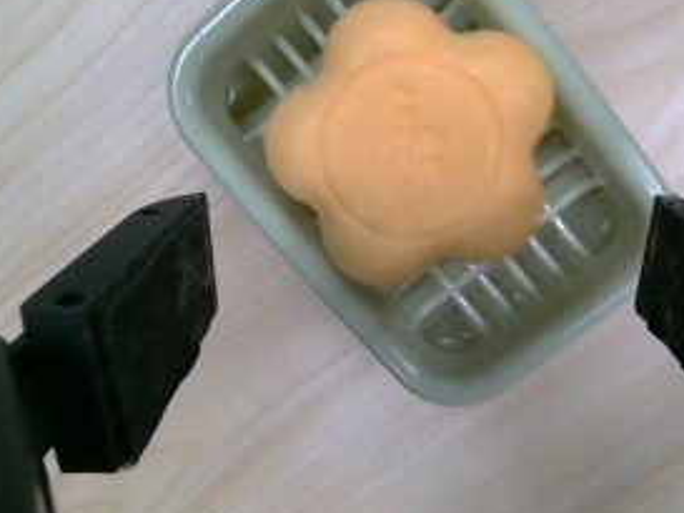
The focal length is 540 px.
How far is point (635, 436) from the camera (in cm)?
18.1
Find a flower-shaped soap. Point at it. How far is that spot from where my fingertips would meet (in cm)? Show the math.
Where the fingertips would meet: pixel (442, 256), depth ≈ 11.2 cm
Flower-shaped soap: pixel (402, 138), depth ≈ 10.1 cm
Forward = object depth − fingertip depth = 10.1 − 11.2 = -1.1 cm
Right of the fingertips ≈ -0.9 cm
Down from the fingertips ≈ -2.3 cm
Total distance = √(forward² + right² + down²) = √((-1.1)² + (-0.9)² + (-2.3)²) = 2.7 cm
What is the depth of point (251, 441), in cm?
18.9
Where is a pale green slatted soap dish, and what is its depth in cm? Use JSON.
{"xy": [462, 329], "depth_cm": 15.4}
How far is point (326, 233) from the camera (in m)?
0.110
